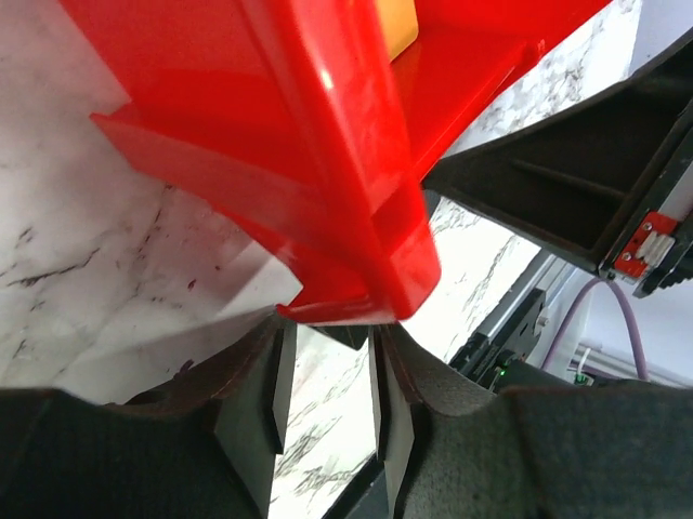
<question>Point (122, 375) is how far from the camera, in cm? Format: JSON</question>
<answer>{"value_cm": 11.5}</answer>
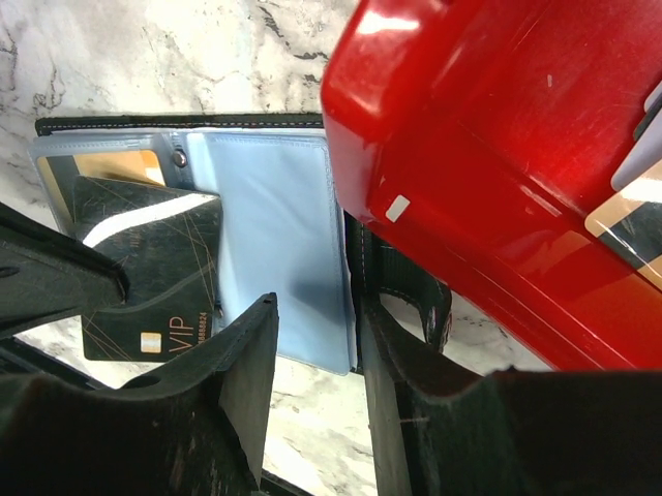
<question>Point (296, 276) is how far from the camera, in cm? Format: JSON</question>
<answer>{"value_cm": 15.1}</answer>
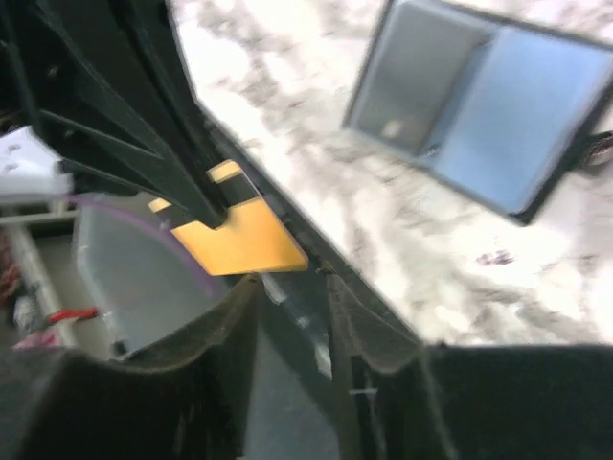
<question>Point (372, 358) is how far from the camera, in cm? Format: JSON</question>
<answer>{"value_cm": 6.8}</answer>
